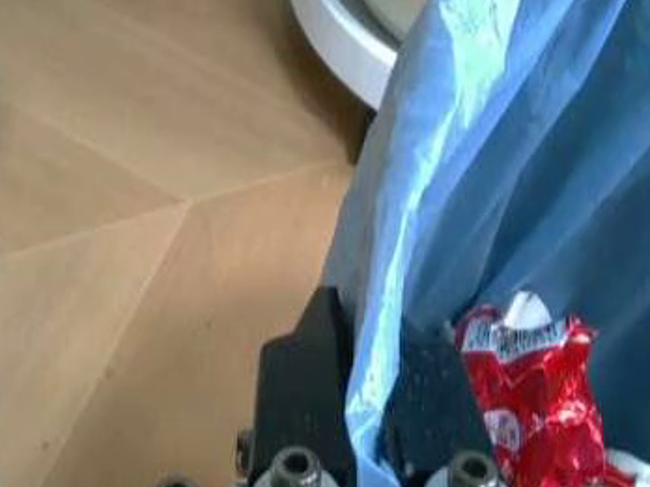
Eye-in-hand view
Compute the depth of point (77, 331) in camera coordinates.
19.7 inches
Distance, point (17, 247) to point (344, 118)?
13.4 inches
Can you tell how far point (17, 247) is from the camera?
20.8 inches
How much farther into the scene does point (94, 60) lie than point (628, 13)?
18.7 inches
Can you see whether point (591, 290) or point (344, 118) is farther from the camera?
point (344, 118)
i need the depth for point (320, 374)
4.2 inches
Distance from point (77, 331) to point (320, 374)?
17.6 inches
